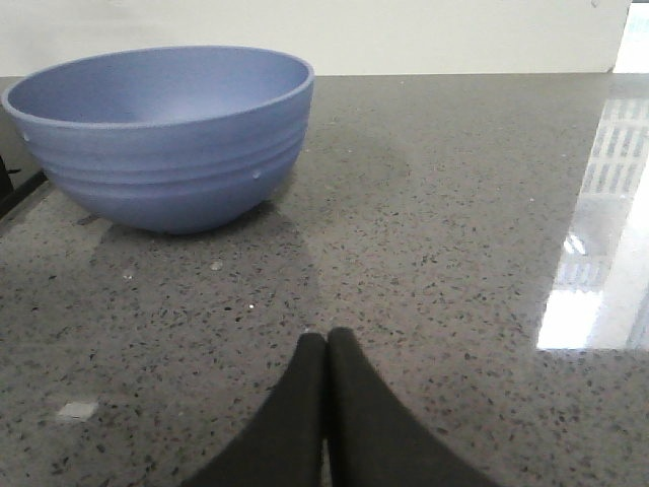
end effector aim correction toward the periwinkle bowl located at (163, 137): Left: 0.06 m, up: 0.04 m.
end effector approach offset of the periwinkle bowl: 0.10 m.
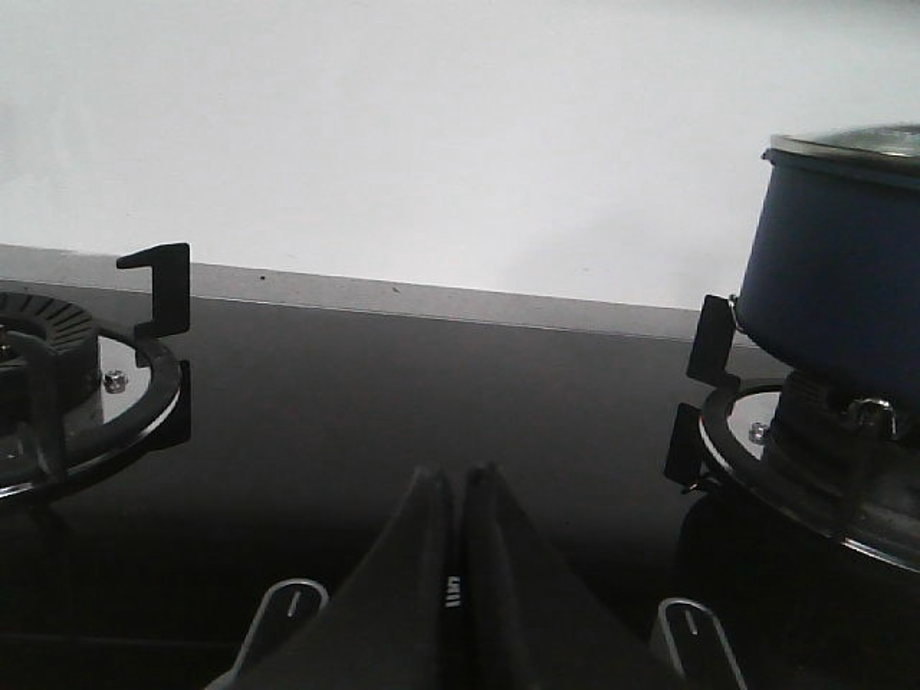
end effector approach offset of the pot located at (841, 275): 0.16 m.
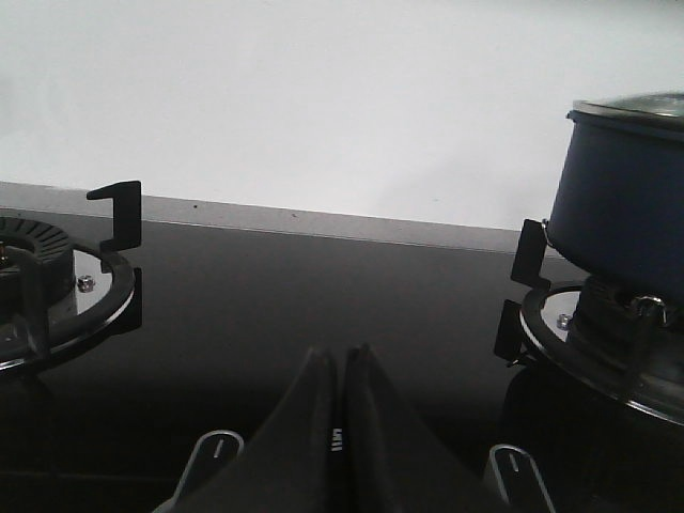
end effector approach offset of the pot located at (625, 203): 0.16 m.
